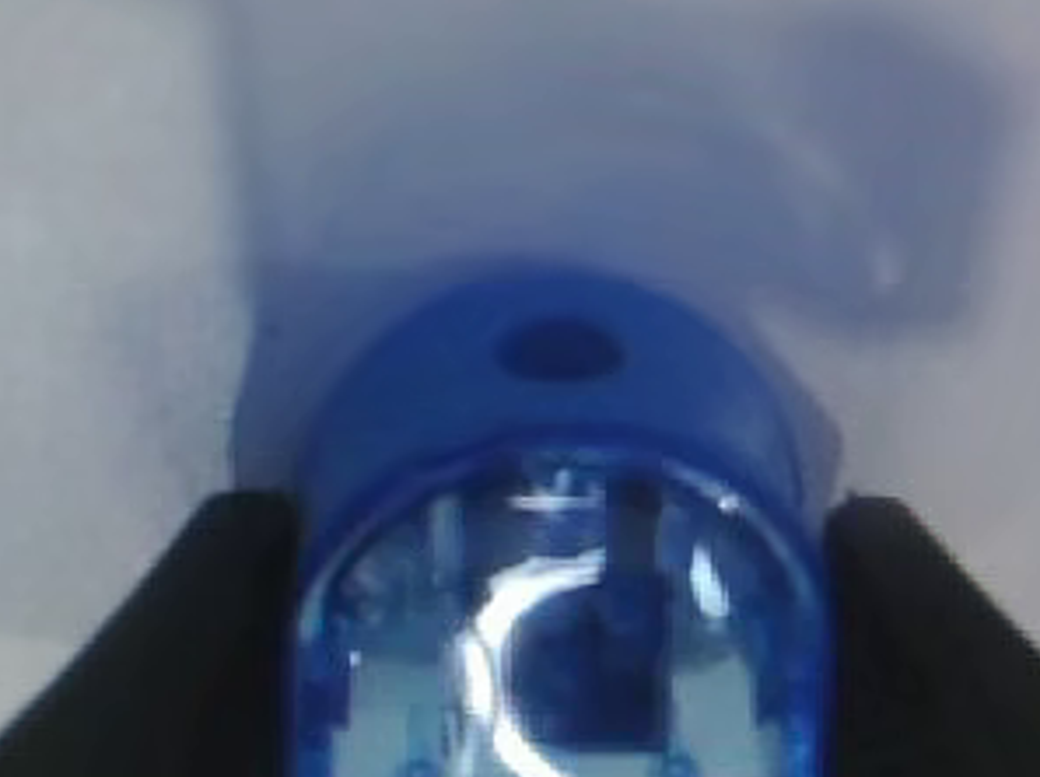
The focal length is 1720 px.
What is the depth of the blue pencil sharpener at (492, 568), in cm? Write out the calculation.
Actual size ≈ 3.1 cm
Endpoints: (302, 568), (821, 568)
Size in pixels = 821 - 302 = 519 px
Depth = focal length × actual size / size in pixels = 1720 × 3.1 / 519 = 10.3 cm
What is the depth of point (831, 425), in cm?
12.0
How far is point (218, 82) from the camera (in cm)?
10.6
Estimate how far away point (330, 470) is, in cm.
10.8
